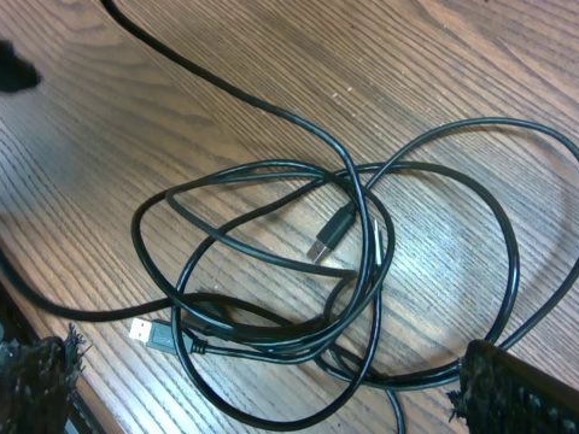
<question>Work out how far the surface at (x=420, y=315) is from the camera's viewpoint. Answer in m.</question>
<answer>Approximately 0.236 m</answer>
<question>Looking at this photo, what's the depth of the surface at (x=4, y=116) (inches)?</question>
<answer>Approximately 12.8 in</answer>
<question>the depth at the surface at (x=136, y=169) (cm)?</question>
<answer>Approximately 29.0 cm</answer>
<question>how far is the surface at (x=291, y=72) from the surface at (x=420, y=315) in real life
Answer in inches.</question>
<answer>Approximately 7.3 in</answer>
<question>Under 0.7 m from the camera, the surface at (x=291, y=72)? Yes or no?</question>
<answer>Yes</answer>
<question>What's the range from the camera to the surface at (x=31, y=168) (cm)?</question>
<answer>Approximately 30.9 cm</answer>
